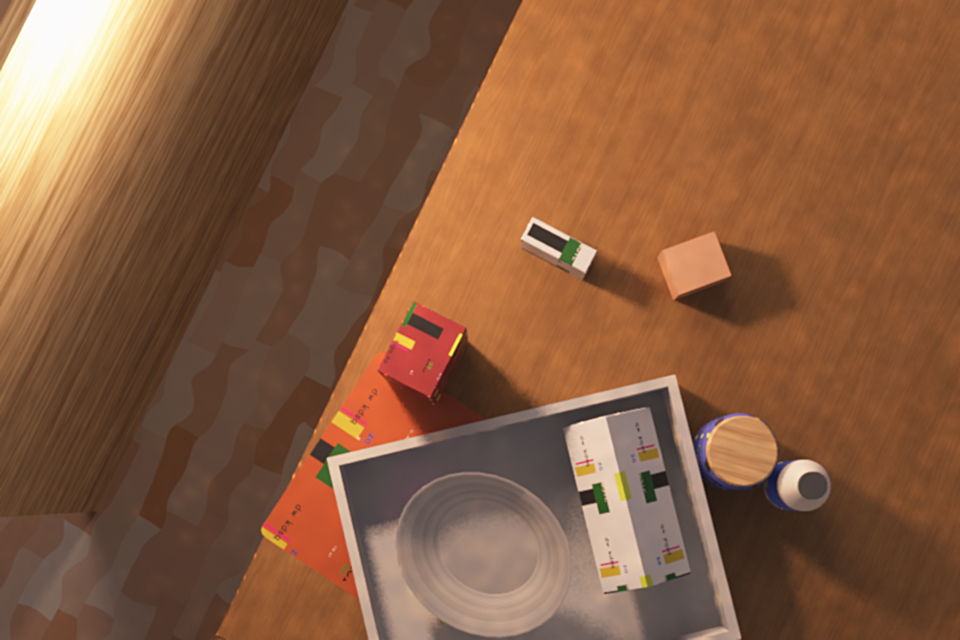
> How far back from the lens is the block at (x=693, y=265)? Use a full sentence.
The block at (x=693, y=265) appears at a camera distance of 2.01m.
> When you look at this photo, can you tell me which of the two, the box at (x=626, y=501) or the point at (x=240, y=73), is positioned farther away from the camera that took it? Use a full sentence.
When the box at (x=626, y=501) and the point at (x=240, y=73) are compared by camera distance, the farther is the point at (x=240, y=73).
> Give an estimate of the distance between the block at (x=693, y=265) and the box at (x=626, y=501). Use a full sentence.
The vector from the block at (x=693, y=265) to the box at (x=626, y=501) has a length of 0.28m.
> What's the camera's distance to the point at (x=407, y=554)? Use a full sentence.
From where the picture was taken, the point at (x=407, y=554) is about 1.97m away.
